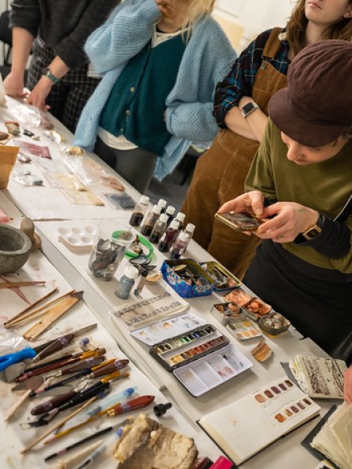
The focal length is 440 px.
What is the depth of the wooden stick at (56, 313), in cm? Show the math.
Opposite edges: (25, 339), (79, 291)
True size ≈ 17.4 cm
Size in pixels = sqrt((79 - 25)^2 + (339 - 291)^2) = 72 px
Distance from the camera = focal length * true size / size in pixels = 440 * 17.4 / 72 = 106.3 cm
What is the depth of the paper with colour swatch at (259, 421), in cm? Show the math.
Opposite edges: (215, 443), (301, 390)
True size ≈ 23.4 cm
Size in pixels = sqrt((301 - 215)^2 + (443 - 390)^2) = 101 px
Distance from the camera = focal length * true size / size in pixels = 440 * 23.4 / 101 = 101.9 cm
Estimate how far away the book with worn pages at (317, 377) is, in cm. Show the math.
Opposite edges: (289, 368), (346, 368)
True size ≈ 15.9 cm
Size in pixels = 346 - 289 = 57 px
Distance from the camera = focal length * true size / size in pixels = 440 * 15.9 / 57 = 122.7 cm
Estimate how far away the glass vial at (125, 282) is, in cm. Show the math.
Opposite edges: (133, 265), (119, 298)
True size ≈ 10.0 cm
Size in pixels = sqrt((133 - 119)^2 + (298 - 265)^2) = 36 px
Distance from the camera = focal length * true size / size in pixels = 440 * 10.0 / 36 = 122.2 cm
